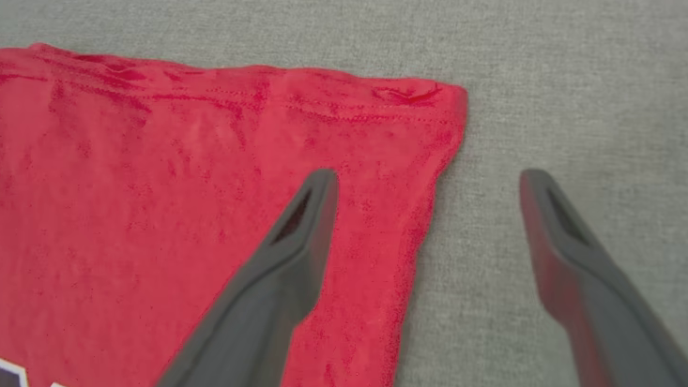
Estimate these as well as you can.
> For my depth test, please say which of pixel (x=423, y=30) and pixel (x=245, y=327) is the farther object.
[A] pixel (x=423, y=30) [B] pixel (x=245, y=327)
A
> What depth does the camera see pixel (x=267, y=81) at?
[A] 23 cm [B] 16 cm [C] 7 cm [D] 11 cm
A
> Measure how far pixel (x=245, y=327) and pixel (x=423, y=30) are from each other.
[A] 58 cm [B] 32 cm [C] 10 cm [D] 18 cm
D
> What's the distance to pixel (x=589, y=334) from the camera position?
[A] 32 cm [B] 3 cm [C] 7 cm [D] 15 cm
C
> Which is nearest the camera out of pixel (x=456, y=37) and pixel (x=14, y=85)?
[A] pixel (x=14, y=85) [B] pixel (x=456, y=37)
B
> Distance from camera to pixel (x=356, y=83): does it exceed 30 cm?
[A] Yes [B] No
B
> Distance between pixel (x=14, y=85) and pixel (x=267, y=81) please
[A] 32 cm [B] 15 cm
B
